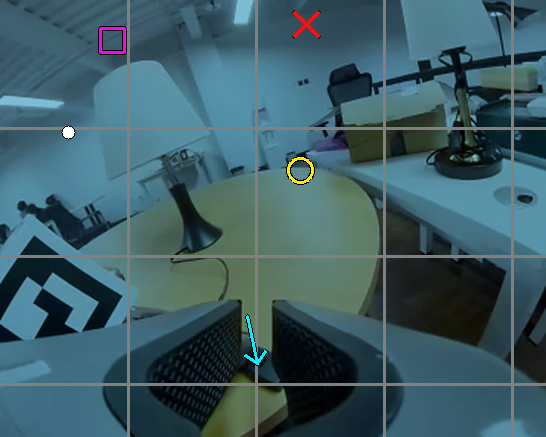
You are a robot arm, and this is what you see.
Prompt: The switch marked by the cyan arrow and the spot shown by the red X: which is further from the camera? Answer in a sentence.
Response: I'd go with the spot shown by the red X.

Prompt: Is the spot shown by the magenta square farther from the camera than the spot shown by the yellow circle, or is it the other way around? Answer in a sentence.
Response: The spot shown by the magenta square is more distant.

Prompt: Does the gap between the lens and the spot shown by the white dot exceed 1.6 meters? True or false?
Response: true

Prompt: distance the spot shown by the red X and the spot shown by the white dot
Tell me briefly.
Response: Looks like 4.90 meters.

